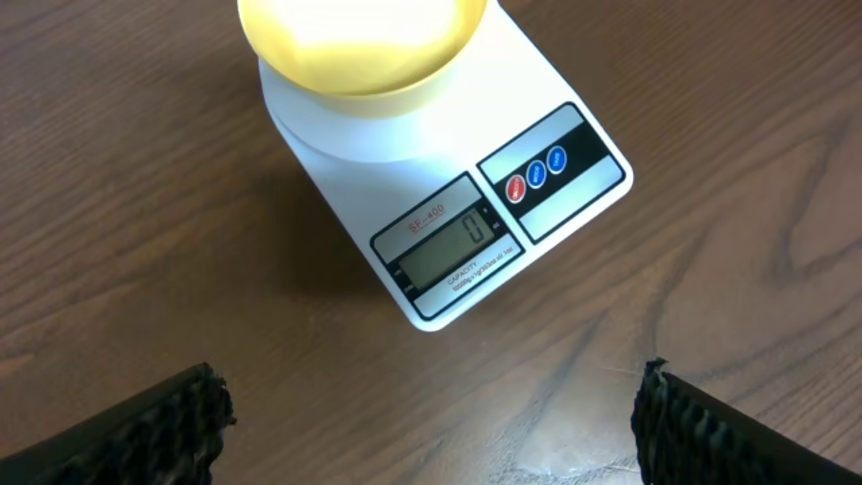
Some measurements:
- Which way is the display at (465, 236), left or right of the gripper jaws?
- right
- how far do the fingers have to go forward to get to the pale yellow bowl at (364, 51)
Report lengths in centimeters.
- approximately 18.9 centimeters
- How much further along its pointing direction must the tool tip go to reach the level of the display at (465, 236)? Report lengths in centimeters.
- approximately 14.6 centimeters
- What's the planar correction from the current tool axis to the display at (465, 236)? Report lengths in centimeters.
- right by 1.7 centimeters / down by 3.0 centimeters
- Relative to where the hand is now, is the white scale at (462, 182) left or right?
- right
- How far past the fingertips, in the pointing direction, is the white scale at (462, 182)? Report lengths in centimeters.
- approximately 16.2 centimeters
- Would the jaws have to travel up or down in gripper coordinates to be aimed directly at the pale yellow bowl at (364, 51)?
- up
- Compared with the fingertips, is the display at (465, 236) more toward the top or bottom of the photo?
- top
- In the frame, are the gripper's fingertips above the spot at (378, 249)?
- no
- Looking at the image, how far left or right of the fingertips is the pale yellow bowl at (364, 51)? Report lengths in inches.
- left by 1.5 inches
